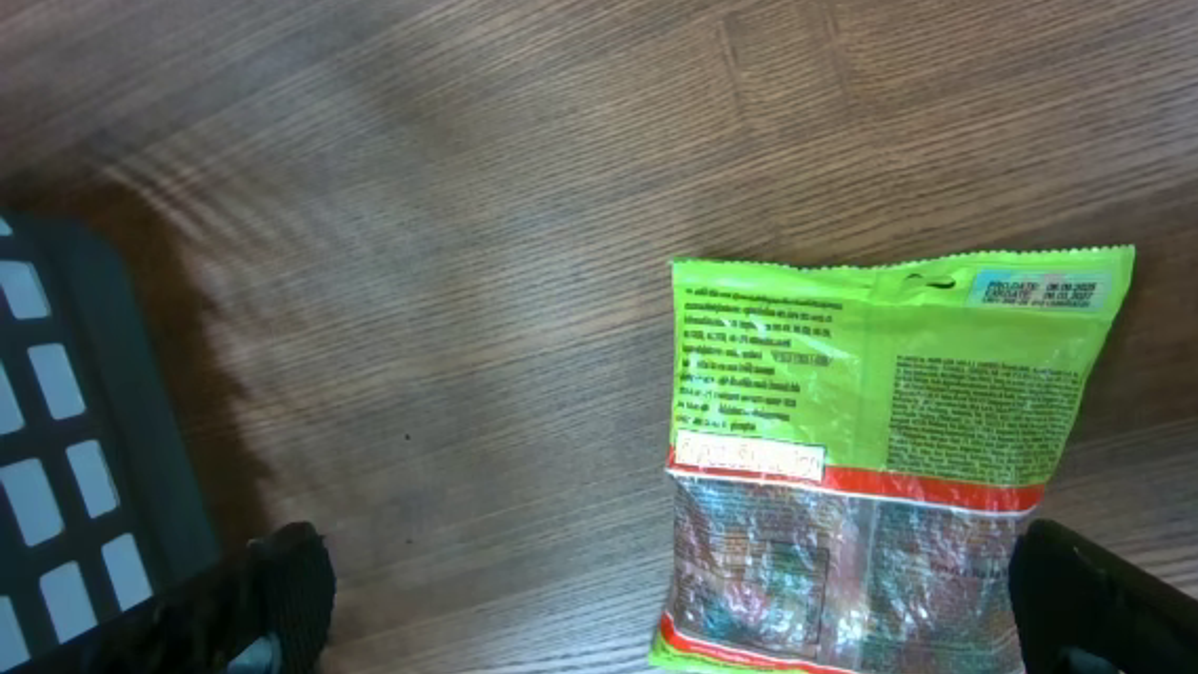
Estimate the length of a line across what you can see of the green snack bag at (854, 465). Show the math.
Actual span ≈ 12.5 cm
Edge pixels: (667, 456), (1052, 475)
Span in the image = √((1052 − 667)² + (475 − 456)²) = 385 px
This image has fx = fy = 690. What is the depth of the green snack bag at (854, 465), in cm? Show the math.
Depth = focal length × actual span ÷ span in the image = 690 × 12.5 ÷ 385 = 22.4 cm
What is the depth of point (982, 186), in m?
0.236
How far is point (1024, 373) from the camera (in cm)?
21.4
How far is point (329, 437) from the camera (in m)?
0.283
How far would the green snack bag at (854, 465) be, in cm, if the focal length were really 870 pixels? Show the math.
Depth = focal length × actual span ÷ span in the image = 870 × 12.5 ÷ 385 = 28.2 cm
